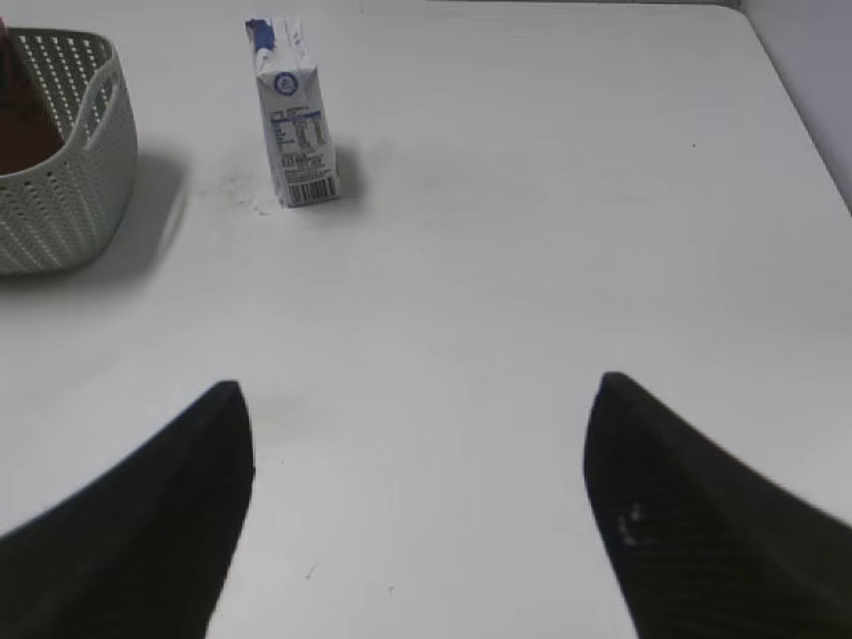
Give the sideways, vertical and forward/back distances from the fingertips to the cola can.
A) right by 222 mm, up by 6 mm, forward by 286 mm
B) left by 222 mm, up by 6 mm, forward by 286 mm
B) left by 222 mm, up by 6 mm, forward by 286 mm
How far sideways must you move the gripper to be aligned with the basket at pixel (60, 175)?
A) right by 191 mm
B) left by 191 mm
B) left by 191 mm
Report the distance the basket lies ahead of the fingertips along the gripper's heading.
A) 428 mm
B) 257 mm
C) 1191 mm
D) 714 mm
B) 257 mm
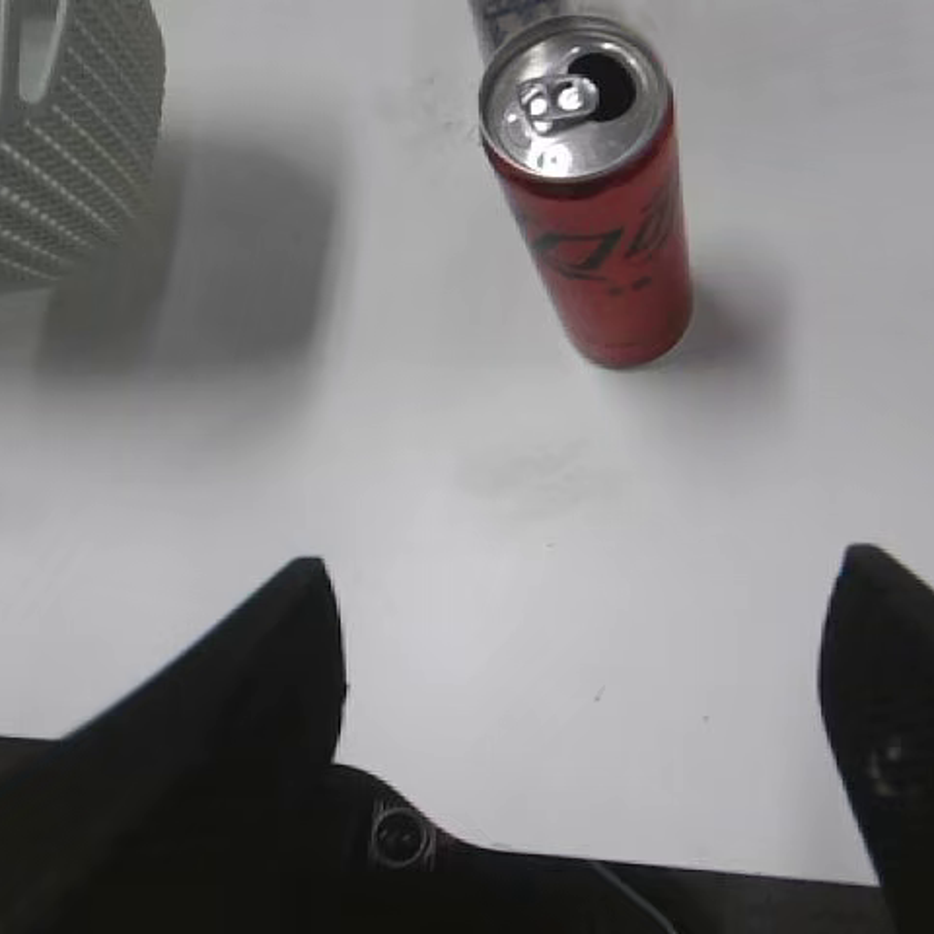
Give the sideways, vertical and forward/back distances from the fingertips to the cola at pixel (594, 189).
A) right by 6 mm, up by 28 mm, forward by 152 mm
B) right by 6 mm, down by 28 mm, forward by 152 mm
A) right by 6 mm, up by 28 mm, forward by 152 mm
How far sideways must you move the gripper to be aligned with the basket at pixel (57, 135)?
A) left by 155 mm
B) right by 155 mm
A) left by 155 mm
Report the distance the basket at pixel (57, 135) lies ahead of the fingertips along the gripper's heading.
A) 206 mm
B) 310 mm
A) 206 mm
